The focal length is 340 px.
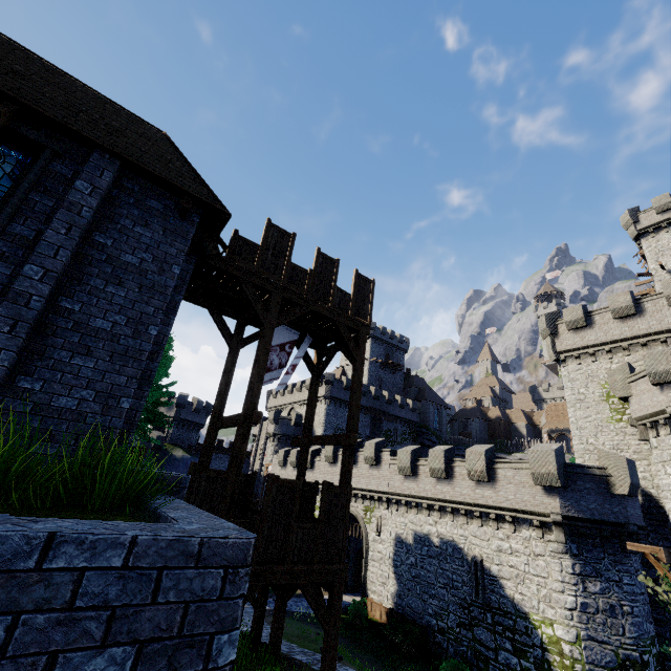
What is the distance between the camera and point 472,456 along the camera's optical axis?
842 inches

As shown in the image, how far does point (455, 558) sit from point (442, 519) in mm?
2234

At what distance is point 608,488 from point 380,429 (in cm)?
3884

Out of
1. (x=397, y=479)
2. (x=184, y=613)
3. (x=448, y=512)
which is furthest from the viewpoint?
(x=397, y=479)

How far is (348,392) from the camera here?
51.9 m

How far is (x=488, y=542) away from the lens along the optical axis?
19891mm

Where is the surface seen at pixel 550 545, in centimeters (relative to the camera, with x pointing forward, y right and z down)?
(1742, 1119, 1092)

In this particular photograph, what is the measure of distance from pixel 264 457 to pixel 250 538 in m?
51.4

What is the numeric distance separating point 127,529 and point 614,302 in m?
31.5

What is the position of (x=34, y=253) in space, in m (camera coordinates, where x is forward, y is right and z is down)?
(5.65, -5.08, -1.39)

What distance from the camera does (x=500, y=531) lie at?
19.6 m

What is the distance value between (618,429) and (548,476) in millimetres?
9461

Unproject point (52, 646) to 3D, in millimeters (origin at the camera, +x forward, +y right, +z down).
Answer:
(1806, -1521, 1673)

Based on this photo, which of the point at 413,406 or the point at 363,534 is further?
the point at 413,406

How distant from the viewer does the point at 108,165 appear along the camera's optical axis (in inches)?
266

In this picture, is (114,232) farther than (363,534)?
No

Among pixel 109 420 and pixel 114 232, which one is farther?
pixel 114 232

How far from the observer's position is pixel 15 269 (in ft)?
18.5

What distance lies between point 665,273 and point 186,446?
196ft

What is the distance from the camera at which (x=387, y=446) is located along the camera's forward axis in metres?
54.3

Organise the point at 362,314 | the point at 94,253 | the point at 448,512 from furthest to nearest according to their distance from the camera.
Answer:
the point at 448,512 > the point at 362,314 > the point at 94,253

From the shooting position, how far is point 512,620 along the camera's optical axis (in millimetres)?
17672

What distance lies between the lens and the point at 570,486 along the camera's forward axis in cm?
1764
